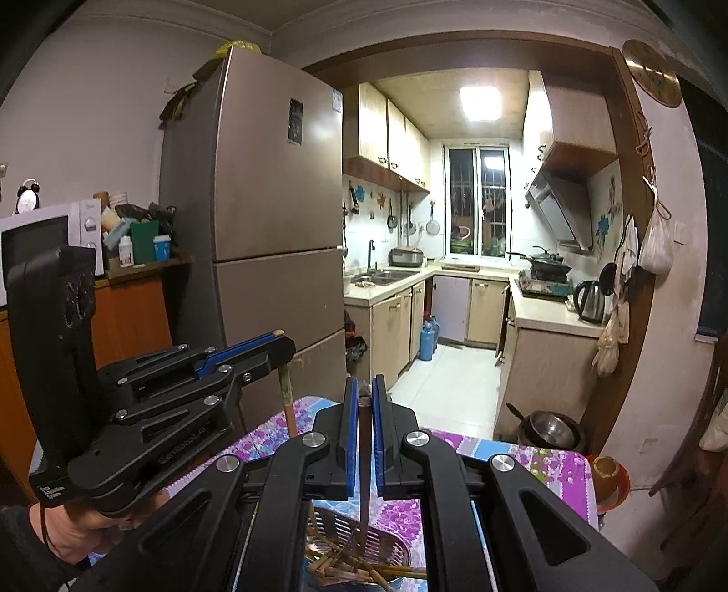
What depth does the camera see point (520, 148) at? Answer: 94.6 in from the camera.
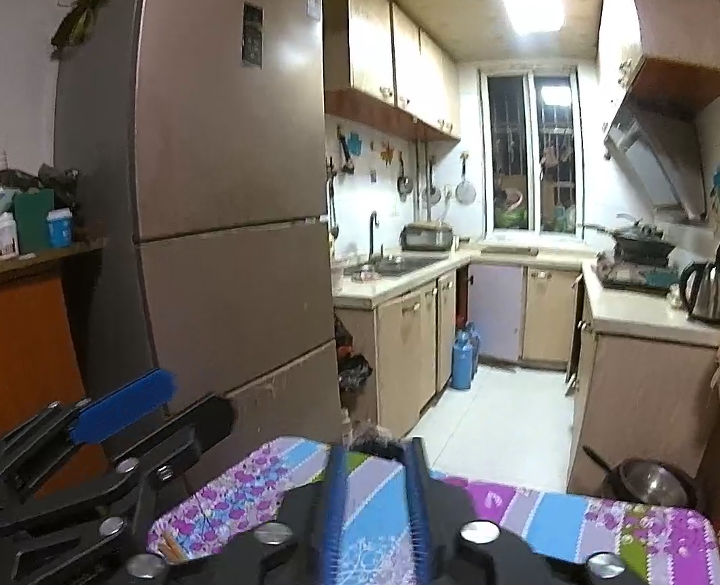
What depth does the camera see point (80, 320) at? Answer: 38.2 in from the camera.
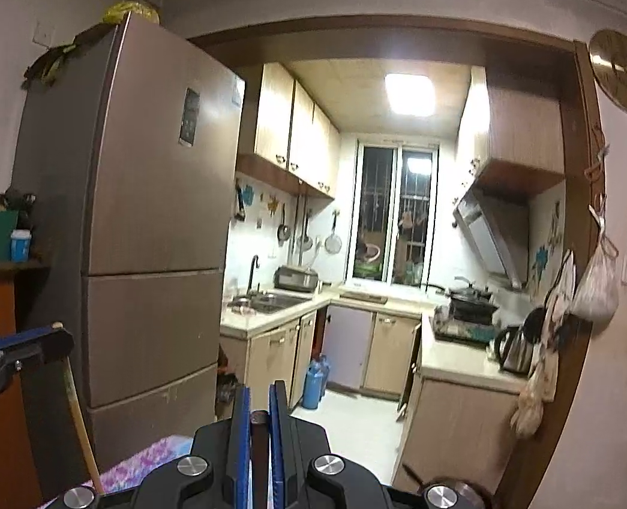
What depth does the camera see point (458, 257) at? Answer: 124.5 in from the camera.
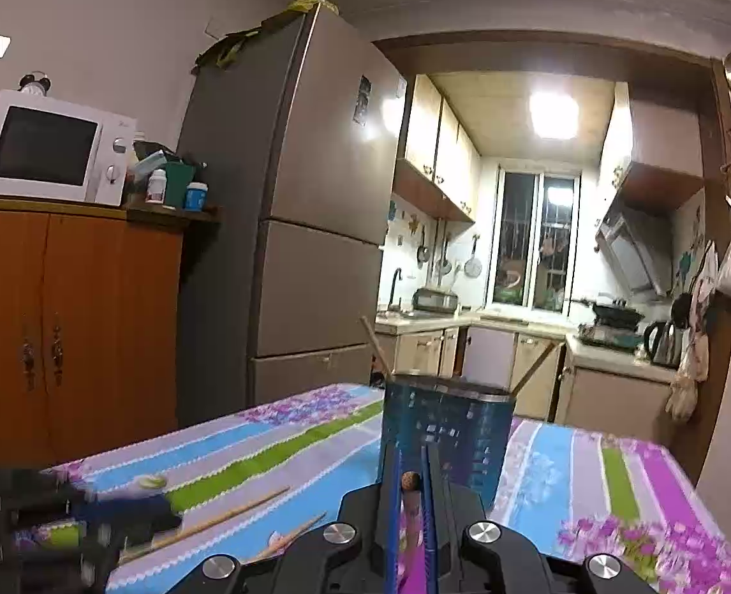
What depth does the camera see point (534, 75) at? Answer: 75.8 in from the camera.
